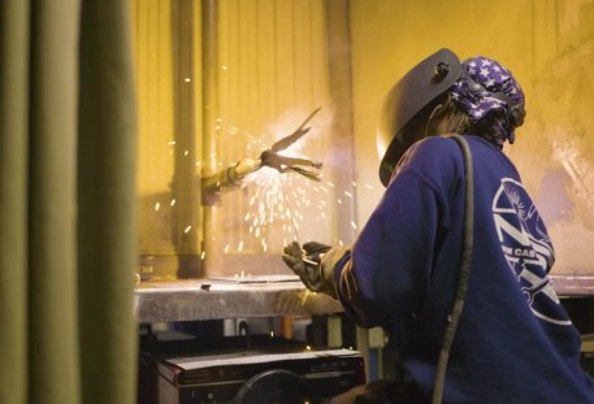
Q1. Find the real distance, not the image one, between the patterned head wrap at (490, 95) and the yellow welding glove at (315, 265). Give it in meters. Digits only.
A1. 0.59

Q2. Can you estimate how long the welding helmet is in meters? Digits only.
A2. 0.35

